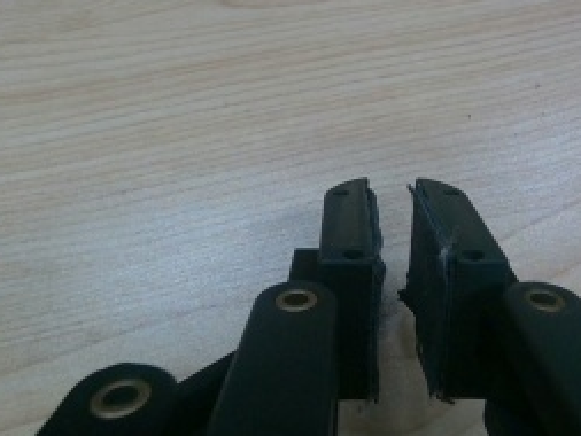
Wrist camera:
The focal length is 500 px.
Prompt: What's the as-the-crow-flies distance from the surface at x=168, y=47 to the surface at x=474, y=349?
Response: ~126 millimeters

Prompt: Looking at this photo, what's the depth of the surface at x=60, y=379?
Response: ~117 millimeters

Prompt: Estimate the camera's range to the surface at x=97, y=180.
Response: ~138 millimeters

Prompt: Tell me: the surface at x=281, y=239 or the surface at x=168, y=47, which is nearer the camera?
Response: the surface at x=281, y=239

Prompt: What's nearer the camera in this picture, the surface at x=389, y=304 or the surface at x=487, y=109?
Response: the surface at x=389, y=304

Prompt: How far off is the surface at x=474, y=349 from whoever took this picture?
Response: ~76 millimeters

